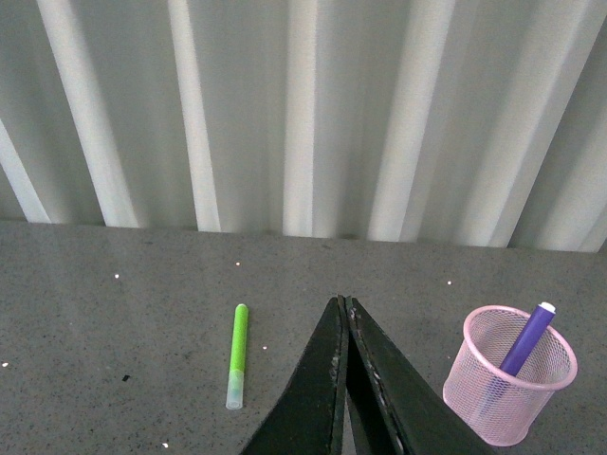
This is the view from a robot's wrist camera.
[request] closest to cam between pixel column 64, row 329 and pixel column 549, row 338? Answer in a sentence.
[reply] Between pixel column 64, row 329 and pixel column 549, row 338, the lens is nearest to pixel column 549, row 338.
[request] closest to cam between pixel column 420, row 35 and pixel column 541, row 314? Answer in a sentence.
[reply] Between pixel column 420, row 35 and pixel column 541, row 314, the lens is nearest to pixel column 541, row 314.
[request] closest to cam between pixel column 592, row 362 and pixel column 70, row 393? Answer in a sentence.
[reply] Between pixel column 592, row 362 and pixel column 70, row 393, the lens is nearest to pixel column 70, row 393.
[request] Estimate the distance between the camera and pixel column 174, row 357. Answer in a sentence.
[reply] Looking through the camera, pixel column 174, row 357 is about 41.6 cm away.
